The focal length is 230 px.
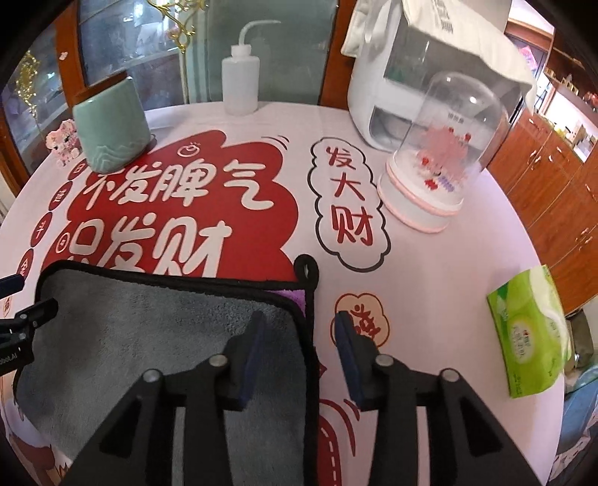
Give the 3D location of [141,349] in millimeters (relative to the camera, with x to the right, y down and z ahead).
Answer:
(-115, 67, 127)

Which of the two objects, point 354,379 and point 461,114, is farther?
point 461,114

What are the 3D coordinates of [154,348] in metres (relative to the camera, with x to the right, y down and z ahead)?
(-0.103, 0.065, 0.129)

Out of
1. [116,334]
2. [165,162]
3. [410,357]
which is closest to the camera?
[116,334]

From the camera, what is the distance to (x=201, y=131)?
0.29 meters

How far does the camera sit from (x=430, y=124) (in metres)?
0.17

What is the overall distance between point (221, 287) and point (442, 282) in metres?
0.21

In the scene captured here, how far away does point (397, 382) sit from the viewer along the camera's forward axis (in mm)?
65

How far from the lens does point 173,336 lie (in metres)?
0.14

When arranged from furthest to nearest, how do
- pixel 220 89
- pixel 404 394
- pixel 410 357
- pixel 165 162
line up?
pixel 220 89 → pixel 165 162 → pixel 410 357 → pixel 404 394

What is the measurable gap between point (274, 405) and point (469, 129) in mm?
277

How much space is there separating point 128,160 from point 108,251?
152 mm

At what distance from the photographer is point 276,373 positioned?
13.1 cm

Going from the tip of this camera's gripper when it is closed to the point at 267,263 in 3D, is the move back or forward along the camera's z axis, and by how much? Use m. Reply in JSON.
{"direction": "forward", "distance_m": 0.060}

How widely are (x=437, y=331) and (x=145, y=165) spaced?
0.39 meters

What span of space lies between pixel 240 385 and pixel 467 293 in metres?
0.24

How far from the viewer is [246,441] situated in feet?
0.34

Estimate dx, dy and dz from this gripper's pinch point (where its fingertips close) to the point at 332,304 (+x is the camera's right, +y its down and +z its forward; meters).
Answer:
(0.024, 0.001, 0.047)

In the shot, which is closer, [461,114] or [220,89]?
[461,114]

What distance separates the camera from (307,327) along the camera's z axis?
146 millimetres

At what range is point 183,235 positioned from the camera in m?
0.19

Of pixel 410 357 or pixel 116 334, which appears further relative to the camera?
pixel 410 357

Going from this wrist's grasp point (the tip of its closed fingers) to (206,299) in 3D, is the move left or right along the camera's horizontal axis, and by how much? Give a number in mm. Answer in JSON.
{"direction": "left", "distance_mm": 68}

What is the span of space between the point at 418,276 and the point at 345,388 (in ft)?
0.41

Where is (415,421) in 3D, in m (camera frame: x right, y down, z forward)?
(0.034, 0.047, 0.047)

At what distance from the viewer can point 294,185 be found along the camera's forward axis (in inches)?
9.53

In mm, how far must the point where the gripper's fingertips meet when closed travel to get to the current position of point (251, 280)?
59
